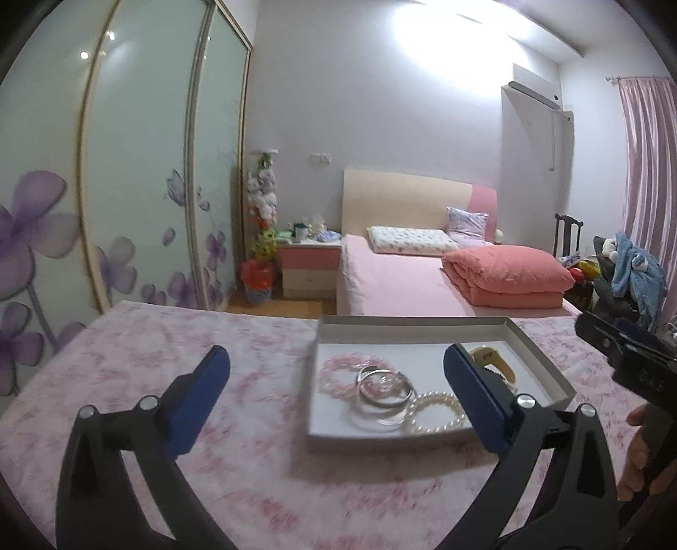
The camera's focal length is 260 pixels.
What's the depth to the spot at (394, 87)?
Approximately 178.6 cm
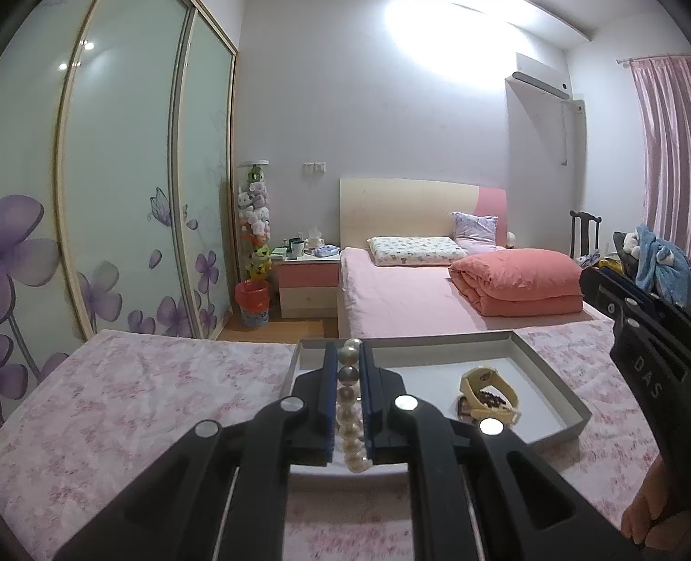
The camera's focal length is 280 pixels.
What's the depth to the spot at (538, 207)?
Approximately 219.0 cm
